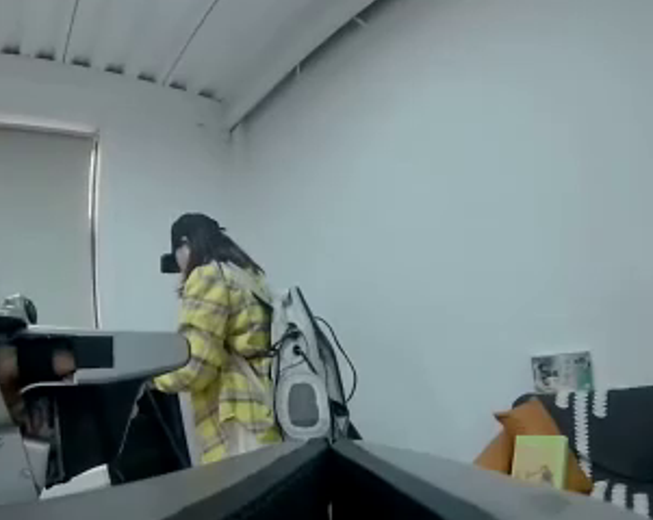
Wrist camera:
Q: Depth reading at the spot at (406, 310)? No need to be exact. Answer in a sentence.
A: That's 1447 mm.
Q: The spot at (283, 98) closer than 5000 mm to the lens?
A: yes
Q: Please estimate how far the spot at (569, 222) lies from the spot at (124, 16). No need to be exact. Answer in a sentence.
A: They're about 2428 mm apart.
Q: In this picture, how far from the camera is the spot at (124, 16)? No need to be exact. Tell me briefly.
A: Close to 1487 mm.
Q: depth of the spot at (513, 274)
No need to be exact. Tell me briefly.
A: Maybe 1130 mm.
